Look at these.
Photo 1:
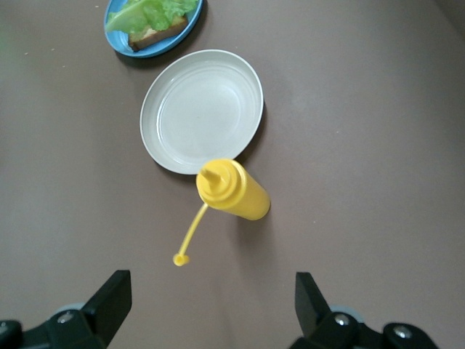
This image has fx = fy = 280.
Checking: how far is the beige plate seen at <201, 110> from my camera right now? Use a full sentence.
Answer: From the lens, the beige plate seen at <201, 110> is about 437 mm away.
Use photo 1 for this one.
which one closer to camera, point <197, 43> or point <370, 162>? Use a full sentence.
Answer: Comparing point <197, 43> and point <370, 162>, the smaller distance from the camera belongs to point <370, 162>.
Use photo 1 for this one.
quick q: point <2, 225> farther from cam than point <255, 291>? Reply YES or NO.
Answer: YES
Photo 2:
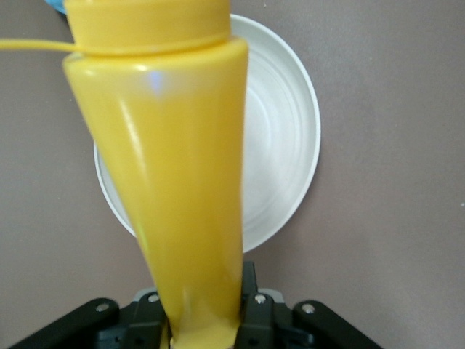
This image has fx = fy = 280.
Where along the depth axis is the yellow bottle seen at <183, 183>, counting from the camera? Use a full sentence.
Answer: The camera is separated from the yellow bottle seen at <183, 183> by 68 mm.
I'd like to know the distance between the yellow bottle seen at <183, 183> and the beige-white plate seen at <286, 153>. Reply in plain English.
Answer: Straight-line distance, the yellow bottle seen at <183, 183> to the beige-white plate seen at <286, 153>: 160 mm.
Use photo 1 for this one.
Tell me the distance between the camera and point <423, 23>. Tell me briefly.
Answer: Point <423, 23> sits 372 mm from the camera.
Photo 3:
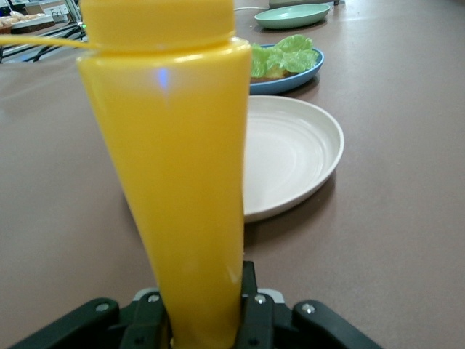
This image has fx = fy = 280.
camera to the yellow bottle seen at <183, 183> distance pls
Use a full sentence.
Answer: The yellow bottle seen at <183, 183> sits 70 mm from the camera.
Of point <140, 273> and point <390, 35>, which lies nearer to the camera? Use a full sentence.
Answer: Between point <140, 273> and point <390, 35>, the one more in the foreground is point <140, 273>.
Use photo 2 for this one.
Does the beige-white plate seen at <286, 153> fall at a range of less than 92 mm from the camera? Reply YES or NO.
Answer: NO
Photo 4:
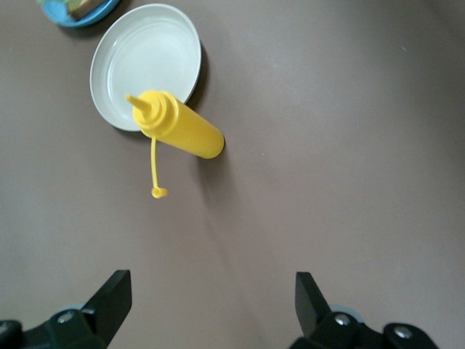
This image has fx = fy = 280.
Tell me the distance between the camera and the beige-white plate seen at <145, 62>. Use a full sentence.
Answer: Looking through the camera, the beige-white plate seen at <145, 62> is about 447 mm away.
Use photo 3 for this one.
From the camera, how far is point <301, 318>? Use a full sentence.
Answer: From where the picture was taken, point <301, 318> is about 104 mm away.
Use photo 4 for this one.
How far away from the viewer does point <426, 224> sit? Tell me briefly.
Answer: The depth of point <426, 224> is 312 mm.
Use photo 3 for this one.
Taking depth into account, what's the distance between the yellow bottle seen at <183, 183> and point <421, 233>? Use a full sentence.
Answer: In the real scene, the yellow bottle seen at <183, 183> and point <421, 233> are separated by 180 mm, point to point.
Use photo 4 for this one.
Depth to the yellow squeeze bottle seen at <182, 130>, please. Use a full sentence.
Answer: The yellow squeeze bottle seen at <182, 130> has a depth from the camera of 288 mm.
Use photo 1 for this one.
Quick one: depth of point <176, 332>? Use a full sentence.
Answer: Relative to the camera, point <176, 332> sits at a depth of 379 mm.
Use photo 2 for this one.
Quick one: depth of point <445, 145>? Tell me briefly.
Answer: Measured from the camera, point <445, 145> is 194 mm away.
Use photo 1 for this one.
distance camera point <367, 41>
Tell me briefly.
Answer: The camera sees point <367, 41> at a depth of 389 mm.
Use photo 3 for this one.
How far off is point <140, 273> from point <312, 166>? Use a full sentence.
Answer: A string stretched from point <312, 166> to point <140, 273> would measure 156 mm.
